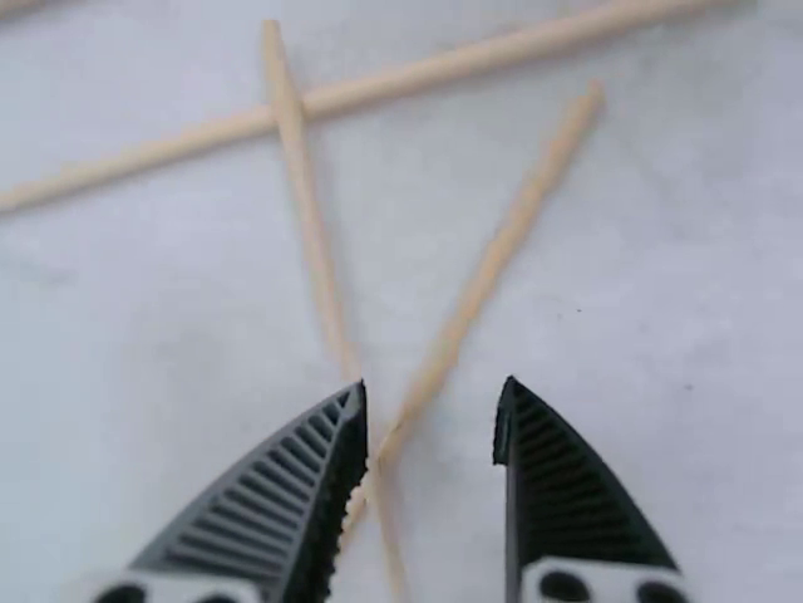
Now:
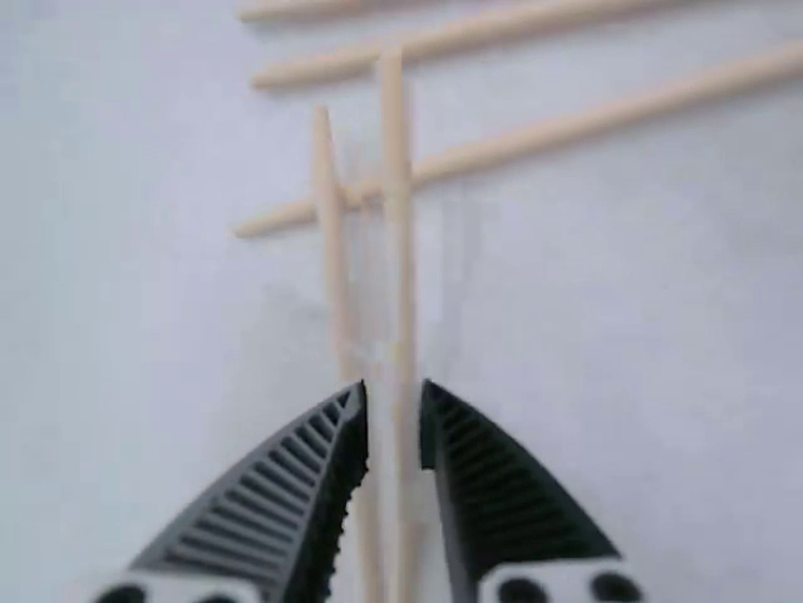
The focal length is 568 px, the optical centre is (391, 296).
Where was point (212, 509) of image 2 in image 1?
on the gripper
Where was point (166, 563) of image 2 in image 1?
on the gripper
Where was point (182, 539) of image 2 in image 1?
on the gripper
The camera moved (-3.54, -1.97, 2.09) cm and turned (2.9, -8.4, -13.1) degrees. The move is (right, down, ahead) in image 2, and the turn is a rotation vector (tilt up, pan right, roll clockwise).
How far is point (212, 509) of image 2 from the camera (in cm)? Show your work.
Match in image 1: it moves with the camera, so can't triangulate
Depth by eye: about 9.2 cm
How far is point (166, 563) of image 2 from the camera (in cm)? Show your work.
Match in image 1: it moves with the camera, so can't triangulate
Depth by eye: about 8.4 cm
